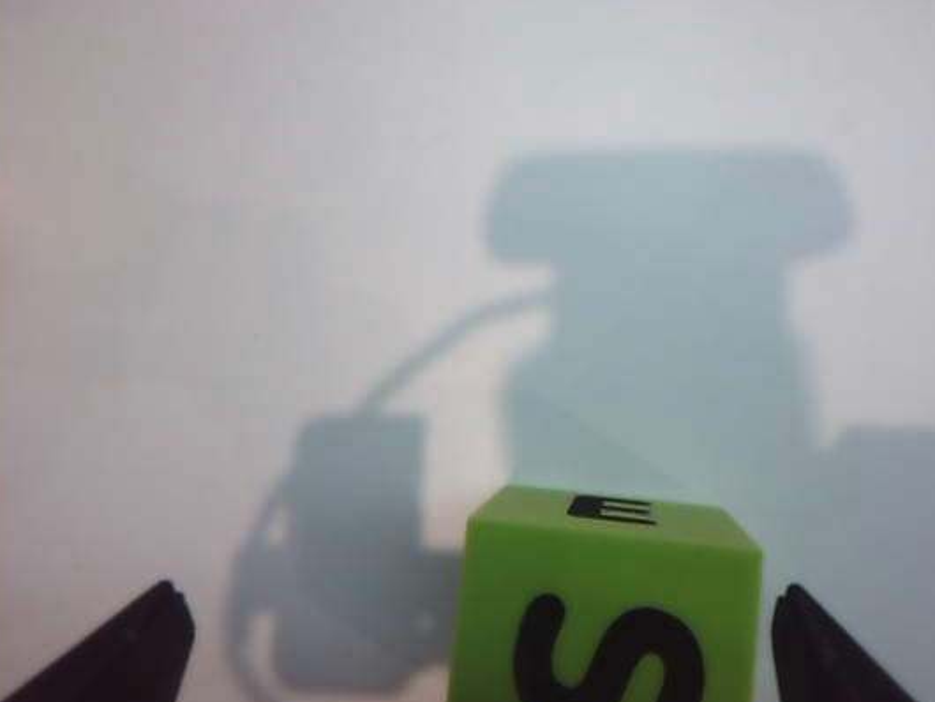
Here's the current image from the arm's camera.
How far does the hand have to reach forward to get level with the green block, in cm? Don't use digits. three centimetres
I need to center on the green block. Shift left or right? right
